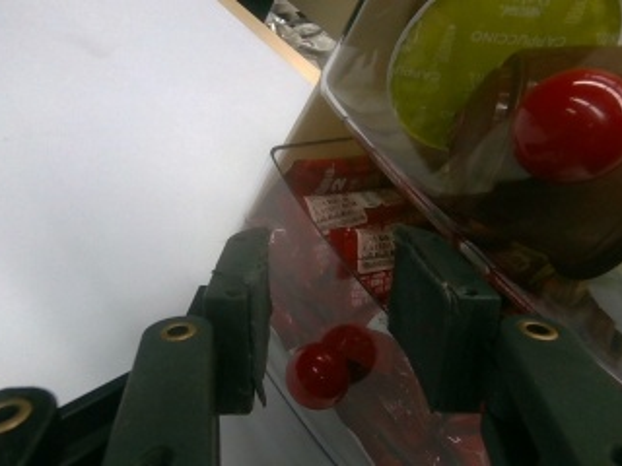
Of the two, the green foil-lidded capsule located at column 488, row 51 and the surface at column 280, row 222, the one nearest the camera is the green foil-lidded capsule located at column 488, row 51.
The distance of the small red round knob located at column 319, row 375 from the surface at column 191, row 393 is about 44 millimetres.
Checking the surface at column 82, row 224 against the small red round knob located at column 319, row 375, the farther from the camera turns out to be the surface at column 82, row 224.
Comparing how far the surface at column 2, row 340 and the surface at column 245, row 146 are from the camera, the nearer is the surface at column 2, row 340.
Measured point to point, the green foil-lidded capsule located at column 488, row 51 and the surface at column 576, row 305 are 59 millimetres apart.
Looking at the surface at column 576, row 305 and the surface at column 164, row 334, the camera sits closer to the surface at column 164, row 334.
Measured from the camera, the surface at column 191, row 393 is 54 millimetres away.
